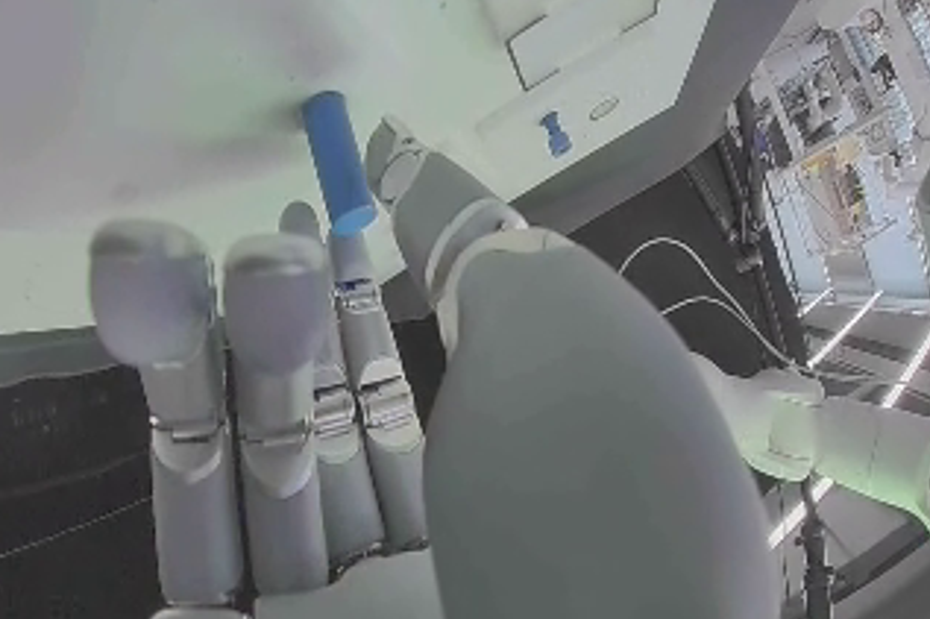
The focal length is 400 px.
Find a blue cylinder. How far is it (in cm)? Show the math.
Location: (327, 121)
Edge pixels: (318, 94), (356, 229)
Size in the image = sqrt((356 - 318)^2 + (229 - 94)^2) = 140 px
Physical size: about 4.4 cm
Distance = focal length * physical size / size in the image = 400 * 4.4 / 140 = 12.6 cm
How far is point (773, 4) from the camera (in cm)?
21.2
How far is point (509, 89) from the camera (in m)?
0.19
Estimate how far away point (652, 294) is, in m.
0.72
